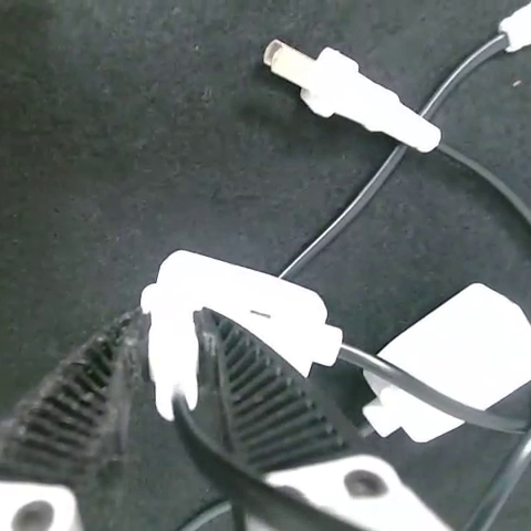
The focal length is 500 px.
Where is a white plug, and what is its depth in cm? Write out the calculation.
Pixel: (331, 82)
Edges: (275, 40), (409, 145)
Span in the image = √((409 - 275)² + (145 - 40)²) = 170 px
True span ≈ 4.7 cm
Distance from the camera = focal length · true span / span in the image = 500 · 4.7 / 170 = 13.8 cm
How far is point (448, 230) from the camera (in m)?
0.158
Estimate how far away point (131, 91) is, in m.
0.138
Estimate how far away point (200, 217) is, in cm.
15.0
